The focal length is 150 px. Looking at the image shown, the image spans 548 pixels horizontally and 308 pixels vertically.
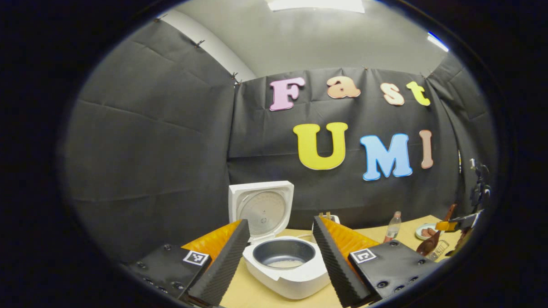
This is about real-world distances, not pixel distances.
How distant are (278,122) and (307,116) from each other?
0.21m

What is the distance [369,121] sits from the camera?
0.79 m

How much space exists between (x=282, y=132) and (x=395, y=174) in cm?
84.3

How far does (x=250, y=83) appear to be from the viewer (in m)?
1.26

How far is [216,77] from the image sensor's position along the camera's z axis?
3.327 ft

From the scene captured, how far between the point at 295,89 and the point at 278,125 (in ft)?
1.28

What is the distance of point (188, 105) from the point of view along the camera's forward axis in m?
0.76

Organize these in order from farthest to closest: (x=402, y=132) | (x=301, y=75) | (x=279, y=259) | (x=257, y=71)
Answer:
1. (x=257, y=71)
2. (x=301, y=75)
3. (x=402, y=132)
4. (x=279, y=259)

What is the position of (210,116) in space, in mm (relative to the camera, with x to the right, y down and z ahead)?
(-470, -315, 957)

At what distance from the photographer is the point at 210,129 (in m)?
0.95

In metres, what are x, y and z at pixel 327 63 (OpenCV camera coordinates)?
(1.022, -2.021, 2.166)

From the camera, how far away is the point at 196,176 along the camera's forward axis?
0.79m

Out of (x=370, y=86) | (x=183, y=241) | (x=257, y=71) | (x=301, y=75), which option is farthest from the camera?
(x=257, y=71)

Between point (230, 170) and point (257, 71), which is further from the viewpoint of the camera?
point (257, 71)

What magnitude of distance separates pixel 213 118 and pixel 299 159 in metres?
0.71

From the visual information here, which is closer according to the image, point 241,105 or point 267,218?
point 267,218

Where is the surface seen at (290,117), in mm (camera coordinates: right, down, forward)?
(116, -303, 1007)

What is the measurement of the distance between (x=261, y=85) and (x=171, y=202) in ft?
4.08

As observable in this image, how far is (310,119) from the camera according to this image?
944 millimetres

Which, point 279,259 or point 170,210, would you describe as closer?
point 279,259

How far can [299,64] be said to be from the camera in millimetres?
2405

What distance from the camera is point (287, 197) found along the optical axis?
54.0cm

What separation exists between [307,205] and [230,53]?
3.14 metres
